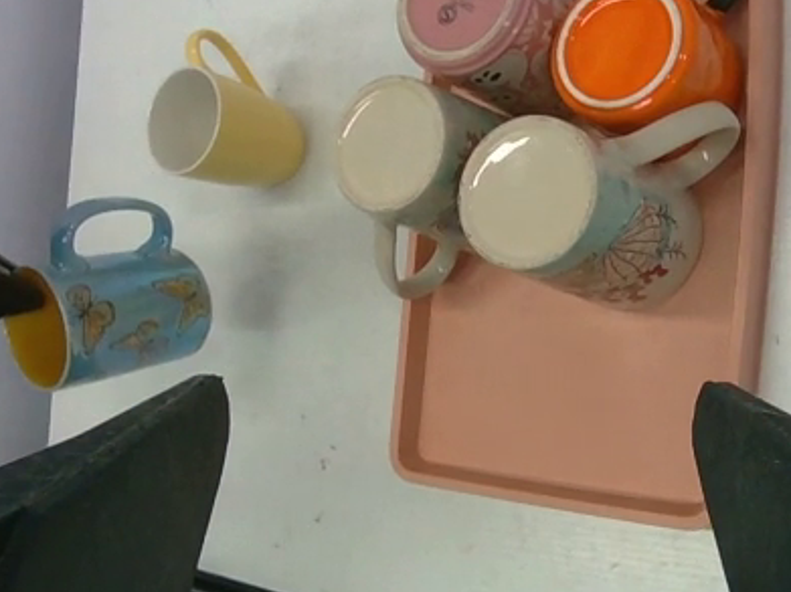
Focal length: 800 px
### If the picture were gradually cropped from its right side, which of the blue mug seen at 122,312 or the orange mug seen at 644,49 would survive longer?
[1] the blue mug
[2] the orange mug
1

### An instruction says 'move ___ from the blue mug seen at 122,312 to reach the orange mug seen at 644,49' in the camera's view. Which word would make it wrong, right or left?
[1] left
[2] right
1

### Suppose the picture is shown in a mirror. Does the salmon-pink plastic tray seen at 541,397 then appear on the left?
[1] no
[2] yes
2

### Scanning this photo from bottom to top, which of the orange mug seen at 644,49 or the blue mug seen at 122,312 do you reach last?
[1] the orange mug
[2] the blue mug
1

